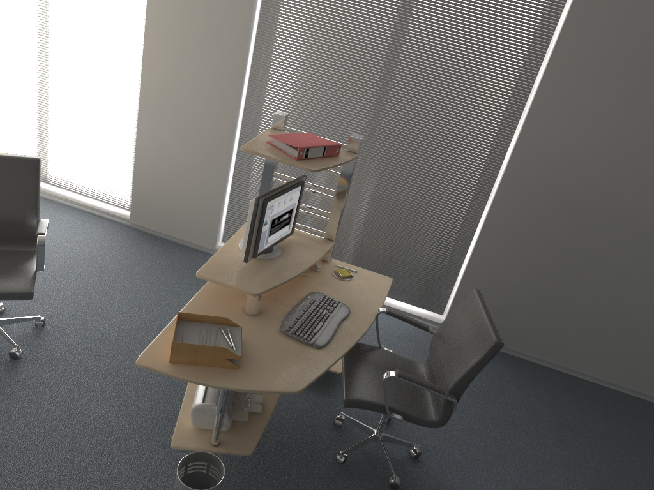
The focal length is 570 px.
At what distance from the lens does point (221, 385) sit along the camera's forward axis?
8.01 feet

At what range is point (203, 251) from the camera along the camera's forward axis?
4.81 meters

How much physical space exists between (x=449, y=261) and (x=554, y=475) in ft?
5.43

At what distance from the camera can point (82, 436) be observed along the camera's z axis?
9.59ft

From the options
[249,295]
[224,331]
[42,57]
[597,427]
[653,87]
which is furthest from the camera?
[42,57]

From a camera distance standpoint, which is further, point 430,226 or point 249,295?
point 430,226

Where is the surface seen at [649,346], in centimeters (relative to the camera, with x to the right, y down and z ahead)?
(241, 76, 424)

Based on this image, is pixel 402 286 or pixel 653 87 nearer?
pixel 653 87

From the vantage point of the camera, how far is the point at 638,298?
4.11 m

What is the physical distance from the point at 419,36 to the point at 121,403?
2971mm

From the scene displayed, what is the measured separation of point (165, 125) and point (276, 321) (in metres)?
2.27

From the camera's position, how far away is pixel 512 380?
421cm

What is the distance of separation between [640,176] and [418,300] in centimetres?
184

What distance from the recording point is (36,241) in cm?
339

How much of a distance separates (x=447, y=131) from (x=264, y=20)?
152 cm

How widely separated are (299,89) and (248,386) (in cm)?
244

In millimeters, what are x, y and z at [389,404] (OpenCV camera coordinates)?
(315, 809, 2865)

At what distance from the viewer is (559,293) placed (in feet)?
13.9

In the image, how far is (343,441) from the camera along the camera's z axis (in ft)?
10.8

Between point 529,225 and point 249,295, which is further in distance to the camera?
point 529,225

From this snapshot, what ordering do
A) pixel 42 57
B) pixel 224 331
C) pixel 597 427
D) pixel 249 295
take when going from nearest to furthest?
1. pixel 224 331
2. pixel 249 295
3. pixel 597 427
4. pixel 42 57

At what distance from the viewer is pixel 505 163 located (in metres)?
4.06

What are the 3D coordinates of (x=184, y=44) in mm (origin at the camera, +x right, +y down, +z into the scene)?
(-1047, -1468, 4153)
